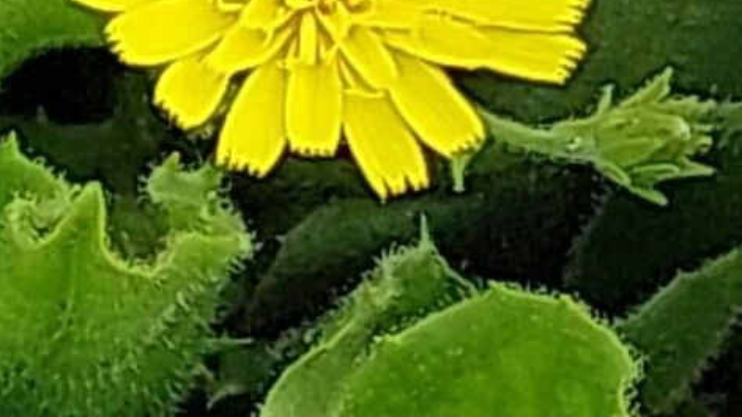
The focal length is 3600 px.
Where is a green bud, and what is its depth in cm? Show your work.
Position in the image: (627, 137)
Edges: (498, 139), (711, 136)
Span in pixels = √((711 − 498)² + (139 − 136)²) = 213 px
Physical span ≈ 1.2 cm
Distance from the camera = focal length × physical span ÷ span in pixels = 3600 × 1.2 ÷ 213 = 20.3 cm
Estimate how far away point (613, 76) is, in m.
0.214
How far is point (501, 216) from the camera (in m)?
0.214
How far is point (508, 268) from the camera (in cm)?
21.6
